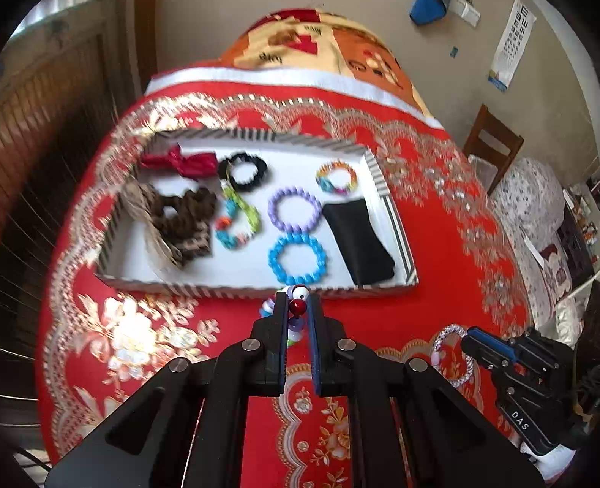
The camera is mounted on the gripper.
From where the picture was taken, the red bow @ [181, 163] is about 25 cm away.
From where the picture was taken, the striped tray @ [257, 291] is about 19 cm away.
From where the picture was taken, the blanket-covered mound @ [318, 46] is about 41 cm away.
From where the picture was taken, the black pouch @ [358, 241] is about 25 cm away.
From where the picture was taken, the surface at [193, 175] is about 24 cm away.
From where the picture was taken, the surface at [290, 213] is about 28 cm away.
